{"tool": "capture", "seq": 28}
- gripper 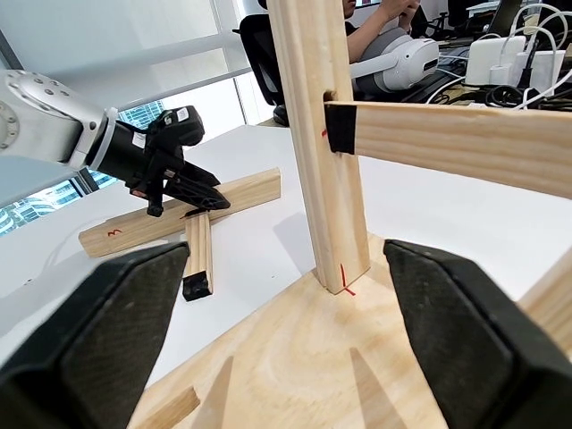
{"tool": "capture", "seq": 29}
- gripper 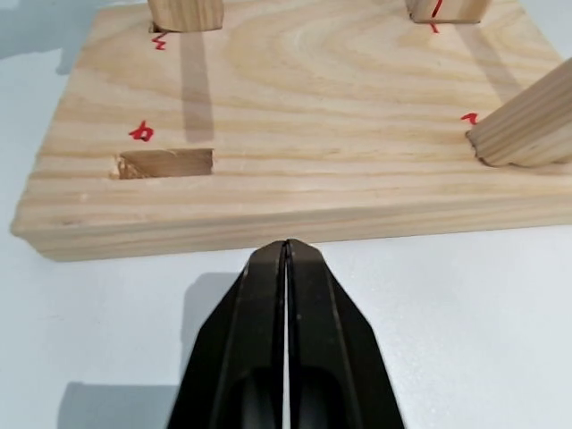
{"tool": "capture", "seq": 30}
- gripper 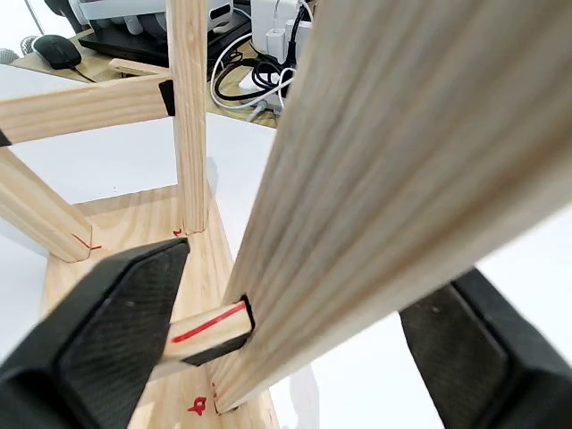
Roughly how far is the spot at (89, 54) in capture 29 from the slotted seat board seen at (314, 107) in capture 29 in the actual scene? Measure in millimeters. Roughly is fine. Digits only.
125
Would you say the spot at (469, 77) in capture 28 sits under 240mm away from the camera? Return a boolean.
False
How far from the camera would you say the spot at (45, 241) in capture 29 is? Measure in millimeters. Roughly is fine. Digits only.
108
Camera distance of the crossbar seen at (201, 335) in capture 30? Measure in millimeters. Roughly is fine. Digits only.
84
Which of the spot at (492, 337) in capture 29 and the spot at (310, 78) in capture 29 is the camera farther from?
spot at (310, 78) in capture 29
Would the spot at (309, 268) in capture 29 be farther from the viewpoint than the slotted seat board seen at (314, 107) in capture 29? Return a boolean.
False
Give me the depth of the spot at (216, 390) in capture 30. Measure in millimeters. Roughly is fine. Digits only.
156
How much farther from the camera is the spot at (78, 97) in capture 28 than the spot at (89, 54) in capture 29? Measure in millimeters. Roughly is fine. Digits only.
107
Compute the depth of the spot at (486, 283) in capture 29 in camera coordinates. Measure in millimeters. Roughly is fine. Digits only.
123
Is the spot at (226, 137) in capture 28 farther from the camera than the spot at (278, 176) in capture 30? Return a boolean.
True
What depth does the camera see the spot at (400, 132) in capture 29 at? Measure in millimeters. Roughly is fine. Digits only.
125
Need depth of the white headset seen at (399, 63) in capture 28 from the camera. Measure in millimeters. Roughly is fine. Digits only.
514
